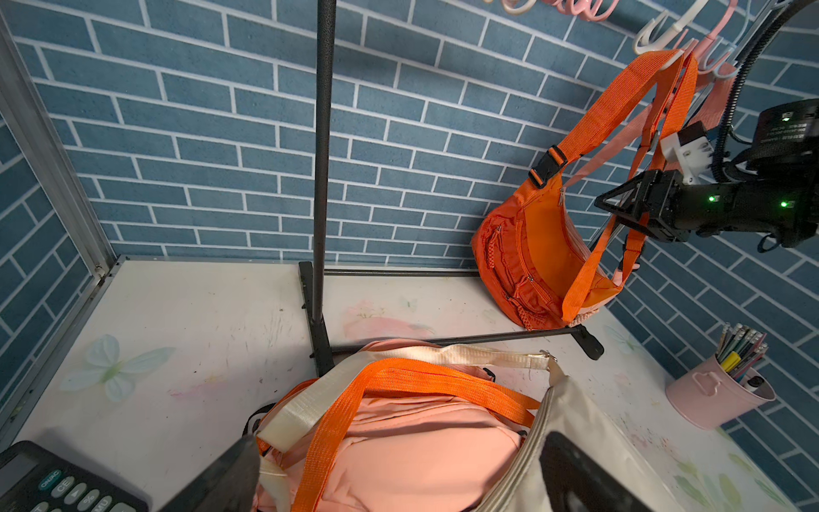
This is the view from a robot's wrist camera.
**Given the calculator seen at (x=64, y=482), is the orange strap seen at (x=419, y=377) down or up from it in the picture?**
up

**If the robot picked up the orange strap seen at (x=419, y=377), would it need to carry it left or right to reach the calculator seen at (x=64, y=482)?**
left

